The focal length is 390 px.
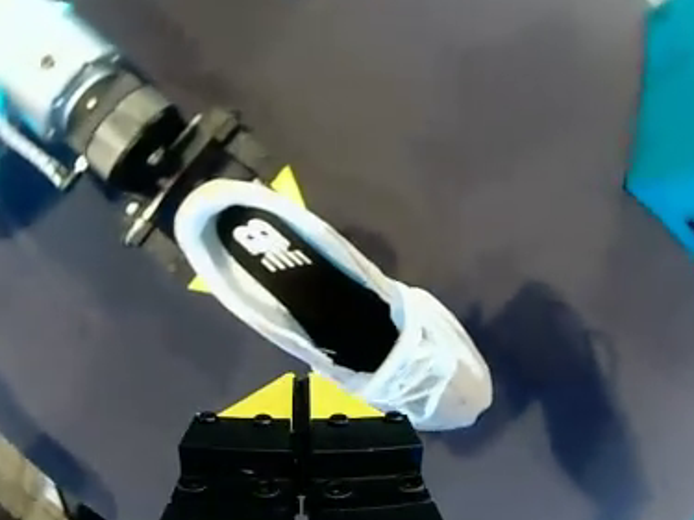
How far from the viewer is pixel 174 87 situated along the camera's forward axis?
1.057 ft

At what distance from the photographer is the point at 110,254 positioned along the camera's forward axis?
324mm

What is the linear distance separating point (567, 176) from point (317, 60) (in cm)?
27.7

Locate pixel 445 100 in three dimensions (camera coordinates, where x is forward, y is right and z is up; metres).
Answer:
(0.341, 0.096, 0.148)

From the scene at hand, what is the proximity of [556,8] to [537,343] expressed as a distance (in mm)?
383

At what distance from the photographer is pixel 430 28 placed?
337mm

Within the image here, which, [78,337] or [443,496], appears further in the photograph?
[443,496]

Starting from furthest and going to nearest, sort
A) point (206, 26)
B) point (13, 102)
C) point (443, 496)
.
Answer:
point (443, 496)
point (206, 26)
point (13, 102)

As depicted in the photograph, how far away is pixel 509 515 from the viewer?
0.366 m

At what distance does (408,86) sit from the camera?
13.30 inches

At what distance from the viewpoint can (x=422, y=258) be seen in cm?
34.5

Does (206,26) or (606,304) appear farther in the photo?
(606,304)

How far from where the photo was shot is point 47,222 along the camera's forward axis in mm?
317

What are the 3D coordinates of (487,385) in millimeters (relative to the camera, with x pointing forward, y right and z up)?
(288, 114, -101)

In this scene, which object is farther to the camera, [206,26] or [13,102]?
[206,26]

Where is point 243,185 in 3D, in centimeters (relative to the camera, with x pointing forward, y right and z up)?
(23.9, -6.6, 4.7)

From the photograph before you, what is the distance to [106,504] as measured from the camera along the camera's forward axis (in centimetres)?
33.2

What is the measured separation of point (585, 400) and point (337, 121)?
1.326 feet

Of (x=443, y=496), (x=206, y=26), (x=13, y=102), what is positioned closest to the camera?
(x=13, y=102)

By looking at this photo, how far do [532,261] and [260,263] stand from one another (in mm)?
255

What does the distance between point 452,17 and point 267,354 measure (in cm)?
38.1

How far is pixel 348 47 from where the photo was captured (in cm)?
33.2

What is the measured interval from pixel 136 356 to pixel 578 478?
0.531 m
